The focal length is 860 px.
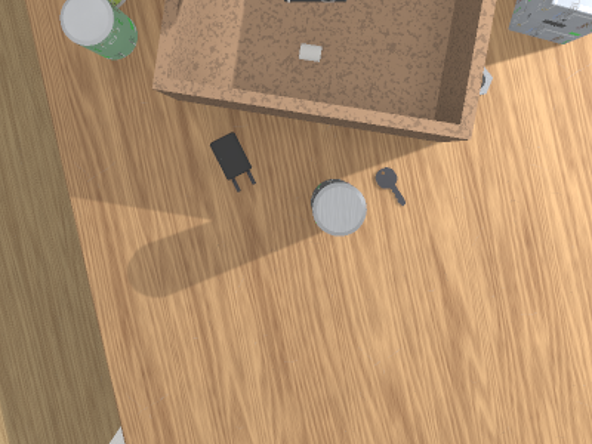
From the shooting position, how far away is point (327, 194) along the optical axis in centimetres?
84.0

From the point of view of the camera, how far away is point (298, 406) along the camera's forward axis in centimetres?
99.3

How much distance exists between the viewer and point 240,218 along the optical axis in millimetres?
976

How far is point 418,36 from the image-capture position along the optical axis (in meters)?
0.96

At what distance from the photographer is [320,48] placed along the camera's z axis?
0.94 m

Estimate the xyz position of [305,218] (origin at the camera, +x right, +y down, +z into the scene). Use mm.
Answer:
(11, -4, 976)

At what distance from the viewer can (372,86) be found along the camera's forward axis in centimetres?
96.1

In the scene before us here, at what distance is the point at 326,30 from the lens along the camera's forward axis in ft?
3.14

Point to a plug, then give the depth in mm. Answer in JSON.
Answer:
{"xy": [231, 157], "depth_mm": 955}

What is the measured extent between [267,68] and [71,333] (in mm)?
712

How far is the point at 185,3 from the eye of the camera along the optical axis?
0.83 meters

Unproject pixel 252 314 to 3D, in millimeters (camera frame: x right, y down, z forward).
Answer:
(-50, 106, 985)
